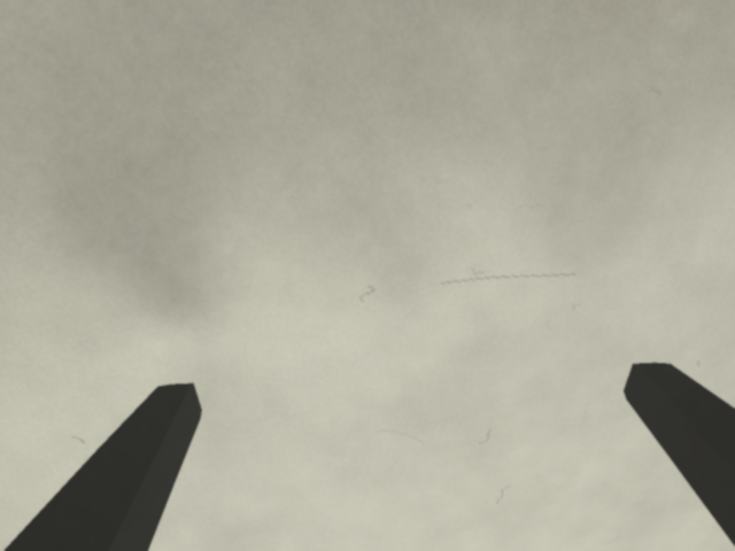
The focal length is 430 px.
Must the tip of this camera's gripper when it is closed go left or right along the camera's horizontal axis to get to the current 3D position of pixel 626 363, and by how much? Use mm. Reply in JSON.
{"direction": "right", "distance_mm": 77}

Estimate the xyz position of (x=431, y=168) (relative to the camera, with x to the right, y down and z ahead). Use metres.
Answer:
(0.016, -0.027, 0.105)

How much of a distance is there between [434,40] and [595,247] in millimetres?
73

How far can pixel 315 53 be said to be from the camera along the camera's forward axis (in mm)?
91

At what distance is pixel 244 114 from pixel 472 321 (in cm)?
8.3

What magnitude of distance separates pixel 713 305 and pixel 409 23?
0.434 ft

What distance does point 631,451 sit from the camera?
16.4cm

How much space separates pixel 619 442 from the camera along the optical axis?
16.1 cm

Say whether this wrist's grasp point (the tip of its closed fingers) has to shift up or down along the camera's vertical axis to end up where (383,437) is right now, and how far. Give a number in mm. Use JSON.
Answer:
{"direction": "down", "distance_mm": 28}

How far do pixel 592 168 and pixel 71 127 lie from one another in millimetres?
123

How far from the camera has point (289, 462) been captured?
0.450 ft

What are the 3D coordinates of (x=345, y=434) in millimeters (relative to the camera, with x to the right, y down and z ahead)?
(-7, 51, 136)

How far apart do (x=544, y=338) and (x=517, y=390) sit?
2.1 centimetres

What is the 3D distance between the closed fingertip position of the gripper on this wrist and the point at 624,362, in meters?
0.089

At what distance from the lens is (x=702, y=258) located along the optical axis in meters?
0.131

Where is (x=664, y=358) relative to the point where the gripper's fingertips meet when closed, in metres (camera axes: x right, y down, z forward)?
(0.091, 0.003, 0.049)

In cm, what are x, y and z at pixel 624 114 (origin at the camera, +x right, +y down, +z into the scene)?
(6.5, -4.1, 10.8)

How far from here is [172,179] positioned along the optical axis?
0.096 metres

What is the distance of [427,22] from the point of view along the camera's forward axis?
0.092m

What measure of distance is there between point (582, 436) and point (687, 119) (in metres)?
0.109

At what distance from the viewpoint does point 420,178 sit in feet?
0.347

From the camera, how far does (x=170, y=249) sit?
0.103 meters

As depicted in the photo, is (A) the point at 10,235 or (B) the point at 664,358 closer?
(A) the point at 10,235
